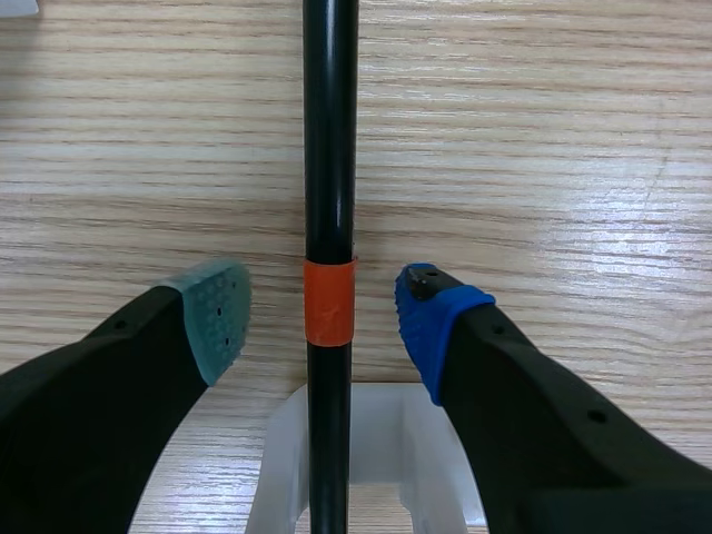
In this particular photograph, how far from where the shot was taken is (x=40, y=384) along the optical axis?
0.166ft

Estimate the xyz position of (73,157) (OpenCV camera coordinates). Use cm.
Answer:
(-8.0, -3.0, 11.9)

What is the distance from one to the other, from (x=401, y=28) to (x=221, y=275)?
7.4cm

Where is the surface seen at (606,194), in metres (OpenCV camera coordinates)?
(0.070, -0.020, 0.125)

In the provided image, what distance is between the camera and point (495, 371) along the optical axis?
0.221 ft

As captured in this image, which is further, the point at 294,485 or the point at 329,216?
the point at 294,485

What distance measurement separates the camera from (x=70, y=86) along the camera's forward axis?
0.366 feet

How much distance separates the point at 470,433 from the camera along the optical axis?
7.6 centimetres

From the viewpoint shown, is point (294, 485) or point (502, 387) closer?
point (502, 387)

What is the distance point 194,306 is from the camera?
0.082 metres

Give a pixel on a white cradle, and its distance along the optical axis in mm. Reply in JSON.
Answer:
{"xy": [384, 444], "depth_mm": 140}

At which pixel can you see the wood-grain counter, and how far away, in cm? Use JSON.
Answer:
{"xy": [535, 144], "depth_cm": 11.9}

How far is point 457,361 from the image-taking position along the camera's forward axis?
7.9cm

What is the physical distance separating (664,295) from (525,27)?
0.094m

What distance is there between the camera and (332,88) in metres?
0.093

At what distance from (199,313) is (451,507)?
83mm

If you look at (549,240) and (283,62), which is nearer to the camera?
(283,62)

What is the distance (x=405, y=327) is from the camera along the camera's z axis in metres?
0.099

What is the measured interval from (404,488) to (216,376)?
7.9 cm
